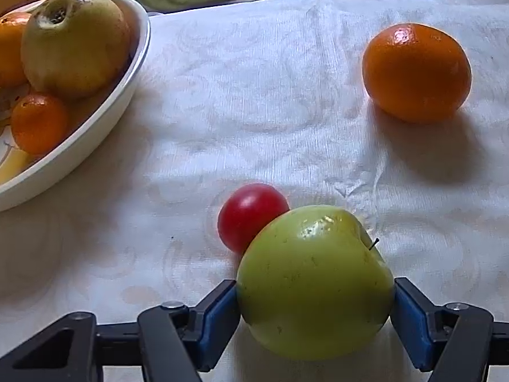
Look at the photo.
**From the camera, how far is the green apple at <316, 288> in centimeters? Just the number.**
11.9

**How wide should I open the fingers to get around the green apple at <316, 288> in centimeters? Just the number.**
4.6

